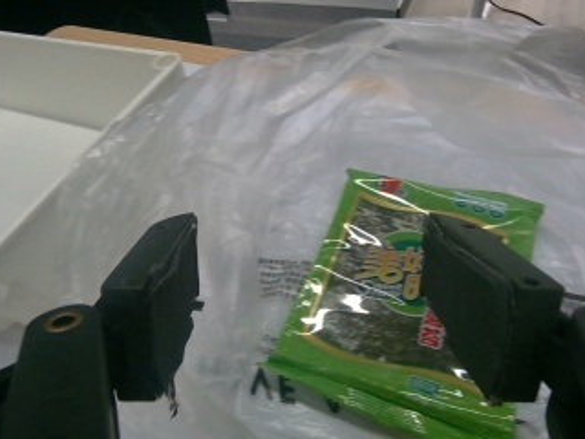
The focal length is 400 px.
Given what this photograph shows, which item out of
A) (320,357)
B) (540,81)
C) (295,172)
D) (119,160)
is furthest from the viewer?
(295,172)

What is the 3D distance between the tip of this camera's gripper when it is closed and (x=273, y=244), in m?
0.141

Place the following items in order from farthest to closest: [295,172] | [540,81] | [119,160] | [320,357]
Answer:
[295,172], [540,81], [320,357], [119,160]

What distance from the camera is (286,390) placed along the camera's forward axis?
19.5 cm

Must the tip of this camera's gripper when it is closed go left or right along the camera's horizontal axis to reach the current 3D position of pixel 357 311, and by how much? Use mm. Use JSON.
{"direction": "right", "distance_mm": 28}

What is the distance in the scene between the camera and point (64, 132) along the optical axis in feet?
1.171

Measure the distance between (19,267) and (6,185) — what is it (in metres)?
0.174

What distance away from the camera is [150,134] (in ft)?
0.585

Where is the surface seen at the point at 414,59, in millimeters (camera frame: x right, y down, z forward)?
(66, -87, 219)

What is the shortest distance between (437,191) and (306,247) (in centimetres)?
8.5

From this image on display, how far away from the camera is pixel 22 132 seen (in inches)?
14.34

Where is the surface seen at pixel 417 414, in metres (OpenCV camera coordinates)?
(0.055, 0.085, 0.175)

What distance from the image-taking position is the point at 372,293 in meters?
0.209

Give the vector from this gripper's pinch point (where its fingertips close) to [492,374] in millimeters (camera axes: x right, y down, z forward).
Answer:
(32, 22, -38)

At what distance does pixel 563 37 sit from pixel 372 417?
215 mm

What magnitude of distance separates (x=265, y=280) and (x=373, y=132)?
0.139 metres

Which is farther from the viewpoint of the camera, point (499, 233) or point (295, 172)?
point (295, 172)

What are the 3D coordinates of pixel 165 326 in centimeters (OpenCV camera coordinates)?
(-2.4, 2.0, 7.4)

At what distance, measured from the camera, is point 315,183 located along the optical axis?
0.909 ft

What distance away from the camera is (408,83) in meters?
0.236

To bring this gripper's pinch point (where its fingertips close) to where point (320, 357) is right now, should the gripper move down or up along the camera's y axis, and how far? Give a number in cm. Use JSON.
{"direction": "down", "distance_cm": 6.0}

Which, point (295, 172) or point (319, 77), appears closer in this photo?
point (319, 77)

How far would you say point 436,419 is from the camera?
0.570ft

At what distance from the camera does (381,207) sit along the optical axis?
0.773 ft

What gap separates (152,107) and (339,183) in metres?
0.138

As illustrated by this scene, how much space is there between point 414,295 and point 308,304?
55mm
